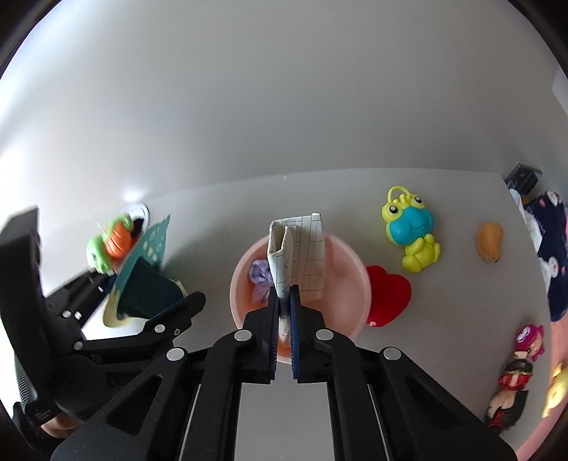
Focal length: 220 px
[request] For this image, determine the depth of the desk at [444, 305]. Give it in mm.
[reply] 159 millimetres.
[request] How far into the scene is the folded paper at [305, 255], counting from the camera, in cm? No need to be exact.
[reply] 14 centimetres.
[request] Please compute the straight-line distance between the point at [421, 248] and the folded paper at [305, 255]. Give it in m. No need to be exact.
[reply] 0.11 metres.
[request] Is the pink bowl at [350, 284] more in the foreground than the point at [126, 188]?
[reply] Yes.
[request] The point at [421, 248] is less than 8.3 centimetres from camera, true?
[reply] No.
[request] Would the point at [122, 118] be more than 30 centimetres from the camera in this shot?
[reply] No.
